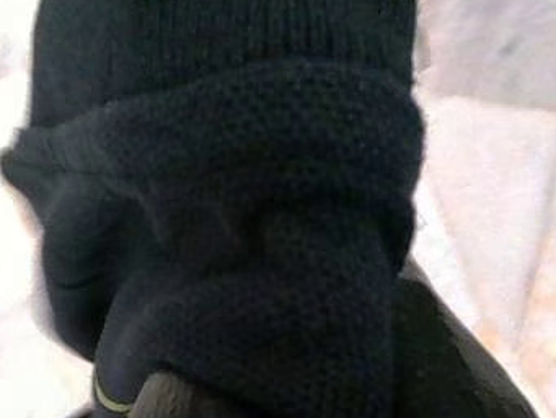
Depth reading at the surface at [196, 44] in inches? 2.7 inches
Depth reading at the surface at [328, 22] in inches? 2.6 inches
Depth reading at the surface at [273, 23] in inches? 2.6 inches
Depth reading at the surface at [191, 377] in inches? 2.4 inches
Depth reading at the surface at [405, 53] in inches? 2.7 inches
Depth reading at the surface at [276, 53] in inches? 2.6 inches
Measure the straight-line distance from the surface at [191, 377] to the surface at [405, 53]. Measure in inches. 1.5 inches
